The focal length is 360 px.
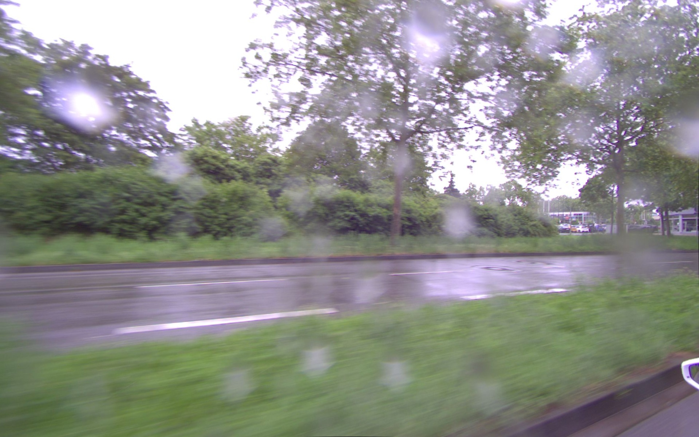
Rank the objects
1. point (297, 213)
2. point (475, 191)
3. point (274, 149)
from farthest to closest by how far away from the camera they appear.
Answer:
point (475, 191) > point (274, 149) > point (297, 213)

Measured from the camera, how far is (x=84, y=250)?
11.1 meters

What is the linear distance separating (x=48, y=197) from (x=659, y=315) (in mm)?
21462

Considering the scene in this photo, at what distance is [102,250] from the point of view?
10300 millimetres

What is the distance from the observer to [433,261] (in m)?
12.4

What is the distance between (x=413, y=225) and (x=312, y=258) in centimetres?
1516

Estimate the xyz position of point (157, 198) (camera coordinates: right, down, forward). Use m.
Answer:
(-9.77, -1.11, 18.00)

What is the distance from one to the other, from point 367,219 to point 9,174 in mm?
18213

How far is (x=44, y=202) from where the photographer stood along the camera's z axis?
16097 mm

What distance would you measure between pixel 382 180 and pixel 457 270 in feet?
101

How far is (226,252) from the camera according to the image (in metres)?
11.3

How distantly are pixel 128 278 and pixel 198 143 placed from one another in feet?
77.9

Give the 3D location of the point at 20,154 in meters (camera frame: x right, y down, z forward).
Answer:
(-19.36, -3.75, 20.95)

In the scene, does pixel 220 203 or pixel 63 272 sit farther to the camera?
pixel 220 203

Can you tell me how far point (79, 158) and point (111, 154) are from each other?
2952 millimetres

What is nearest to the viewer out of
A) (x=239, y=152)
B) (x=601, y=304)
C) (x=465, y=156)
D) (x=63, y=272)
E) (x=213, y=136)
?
(x=601, y=304)

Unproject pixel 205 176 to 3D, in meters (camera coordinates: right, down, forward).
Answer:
(-9.15, -2.67, 22.32)

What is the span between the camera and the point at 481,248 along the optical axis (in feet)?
51.7

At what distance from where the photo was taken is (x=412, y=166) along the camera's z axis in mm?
21434

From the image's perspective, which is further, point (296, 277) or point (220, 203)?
point (220, 203)

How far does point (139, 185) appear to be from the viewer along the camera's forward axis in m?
17.7

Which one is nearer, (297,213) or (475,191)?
(297,213)

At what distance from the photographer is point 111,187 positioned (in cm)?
1751
